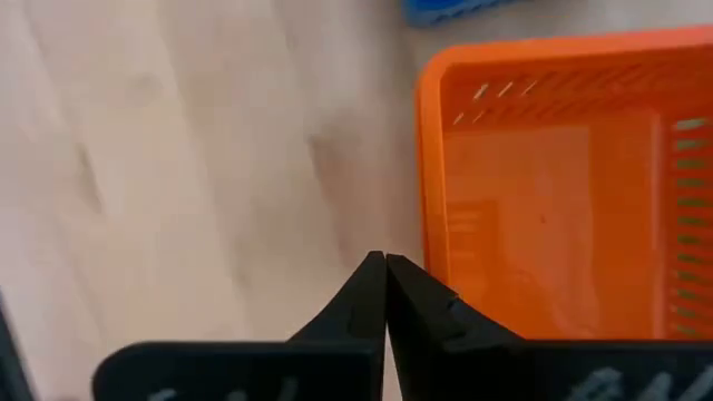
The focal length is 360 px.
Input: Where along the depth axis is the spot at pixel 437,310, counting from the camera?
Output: 69mm
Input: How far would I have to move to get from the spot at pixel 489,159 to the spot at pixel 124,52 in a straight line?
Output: 152mm
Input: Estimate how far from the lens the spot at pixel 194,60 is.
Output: 143mm
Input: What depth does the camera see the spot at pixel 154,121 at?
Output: 145mm
